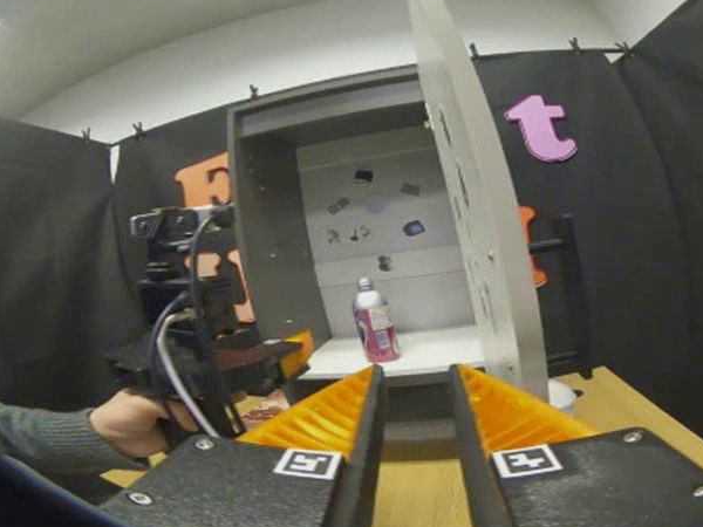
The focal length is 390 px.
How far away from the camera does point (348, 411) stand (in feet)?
0.331

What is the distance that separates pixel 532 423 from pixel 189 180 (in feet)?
3.848

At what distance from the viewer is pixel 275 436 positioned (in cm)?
8.8

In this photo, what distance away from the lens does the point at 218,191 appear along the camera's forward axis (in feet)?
3.376

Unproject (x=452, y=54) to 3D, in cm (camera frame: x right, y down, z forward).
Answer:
(4.0, -10.0, 13.1)

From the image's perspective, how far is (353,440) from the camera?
0.277ft

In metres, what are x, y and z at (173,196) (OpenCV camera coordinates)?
(-0.571, -0.223, 1.080)

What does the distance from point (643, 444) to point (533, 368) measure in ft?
0.202

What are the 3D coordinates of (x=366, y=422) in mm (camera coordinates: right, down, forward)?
(2, 49, 94)

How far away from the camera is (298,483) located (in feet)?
0.199

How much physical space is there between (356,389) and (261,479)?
57 millimetres

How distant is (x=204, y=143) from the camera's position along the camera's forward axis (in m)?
1.071

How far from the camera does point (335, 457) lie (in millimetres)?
70

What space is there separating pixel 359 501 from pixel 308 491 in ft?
0.038

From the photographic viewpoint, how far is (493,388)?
4.14 inches

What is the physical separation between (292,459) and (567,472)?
0.178 ft

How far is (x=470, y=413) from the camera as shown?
9.2cm
